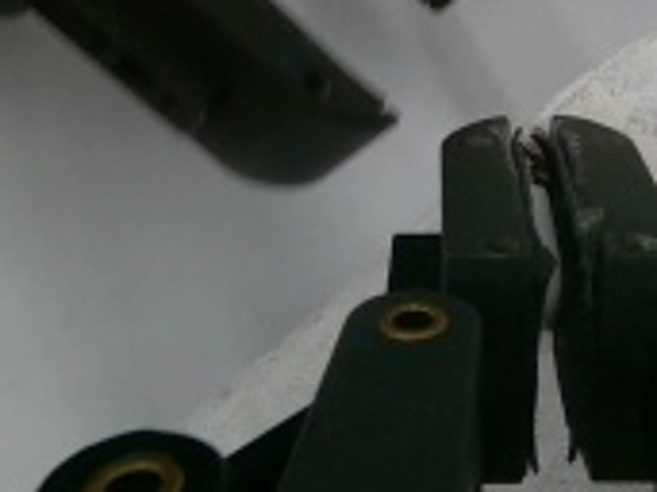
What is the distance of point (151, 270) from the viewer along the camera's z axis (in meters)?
0.18

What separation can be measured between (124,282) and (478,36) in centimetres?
9.1

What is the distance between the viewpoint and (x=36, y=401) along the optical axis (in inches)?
7.26

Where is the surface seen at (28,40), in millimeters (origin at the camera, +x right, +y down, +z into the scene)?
(-75, -53, 225)

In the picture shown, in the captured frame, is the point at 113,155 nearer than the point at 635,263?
No

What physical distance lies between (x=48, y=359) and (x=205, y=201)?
4.5 centimetres

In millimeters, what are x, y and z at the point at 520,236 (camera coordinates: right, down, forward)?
(17, -1, 74)

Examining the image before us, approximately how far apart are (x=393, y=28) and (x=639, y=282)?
0.12 m

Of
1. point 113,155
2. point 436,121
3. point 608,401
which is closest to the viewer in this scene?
point 608,401

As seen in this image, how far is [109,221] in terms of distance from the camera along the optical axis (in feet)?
0.64

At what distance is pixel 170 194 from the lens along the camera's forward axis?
7.49 inches

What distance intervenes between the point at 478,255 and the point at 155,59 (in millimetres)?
74

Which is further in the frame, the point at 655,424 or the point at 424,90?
the point at 424,90

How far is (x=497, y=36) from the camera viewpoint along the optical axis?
173mm

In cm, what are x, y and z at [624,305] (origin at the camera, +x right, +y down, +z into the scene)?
(2.6, 0.5, 7.2)

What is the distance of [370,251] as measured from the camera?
166 millimetres

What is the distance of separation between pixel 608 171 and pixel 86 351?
13.1cm

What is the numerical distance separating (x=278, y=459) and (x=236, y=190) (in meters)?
0.12

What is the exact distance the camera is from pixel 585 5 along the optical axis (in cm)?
16.7

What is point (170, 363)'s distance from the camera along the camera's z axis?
0.575 ft

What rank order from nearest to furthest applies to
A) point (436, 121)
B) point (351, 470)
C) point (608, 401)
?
1. point (351, 470)
2. point (608, 401)
3. point (436, 121)

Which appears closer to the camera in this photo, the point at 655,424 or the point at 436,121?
the point at 655,424

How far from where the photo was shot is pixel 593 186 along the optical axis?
0.08 m
